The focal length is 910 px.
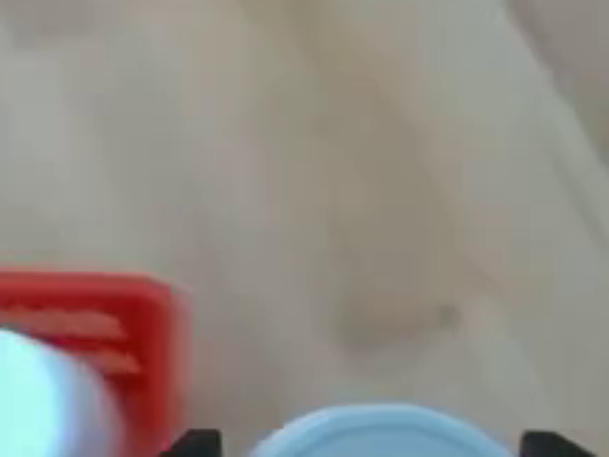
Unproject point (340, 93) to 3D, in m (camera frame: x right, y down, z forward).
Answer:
(0.010, -0.037, 0.261)

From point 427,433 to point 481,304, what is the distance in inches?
6.22

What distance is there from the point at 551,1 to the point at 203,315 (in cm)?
13.6

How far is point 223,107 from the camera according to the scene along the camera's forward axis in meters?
0.260

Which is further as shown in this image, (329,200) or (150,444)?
(329,200)

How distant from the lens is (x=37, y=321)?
0.605 ft

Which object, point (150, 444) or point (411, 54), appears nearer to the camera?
point (150, 444)

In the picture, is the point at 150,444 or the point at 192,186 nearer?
the point at 150,444

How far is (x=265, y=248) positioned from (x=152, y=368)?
0.072 meters

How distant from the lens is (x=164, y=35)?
0.267 meters

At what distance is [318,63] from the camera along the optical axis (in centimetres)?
26.5

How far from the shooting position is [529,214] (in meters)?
0.250

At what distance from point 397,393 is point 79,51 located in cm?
13.3

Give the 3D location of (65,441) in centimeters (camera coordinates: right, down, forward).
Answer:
(-4.2, 3.8, 15.8)

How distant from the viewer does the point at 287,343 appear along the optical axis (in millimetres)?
237

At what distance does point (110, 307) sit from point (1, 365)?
28 mm

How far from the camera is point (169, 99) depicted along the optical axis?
0.855 feet

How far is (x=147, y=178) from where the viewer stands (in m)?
0.252

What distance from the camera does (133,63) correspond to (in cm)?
26.4

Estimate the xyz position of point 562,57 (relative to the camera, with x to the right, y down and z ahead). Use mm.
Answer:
(73, -48, 265)

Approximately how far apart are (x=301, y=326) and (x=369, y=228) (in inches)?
1.29
